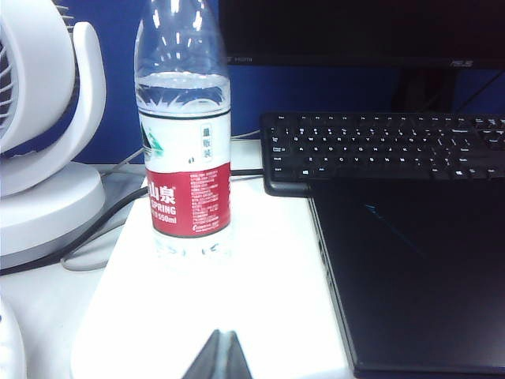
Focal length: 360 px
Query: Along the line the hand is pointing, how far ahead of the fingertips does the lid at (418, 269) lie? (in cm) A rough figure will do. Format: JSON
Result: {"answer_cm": 13}
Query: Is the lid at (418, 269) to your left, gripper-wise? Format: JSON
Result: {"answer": false}
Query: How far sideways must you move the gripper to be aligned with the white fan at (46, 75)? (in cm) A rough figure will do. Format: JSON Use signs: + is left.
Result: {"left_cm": 19}
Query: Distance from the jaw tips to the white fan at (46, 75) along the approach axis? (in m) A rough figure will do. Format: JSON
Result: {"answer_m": 0.28}
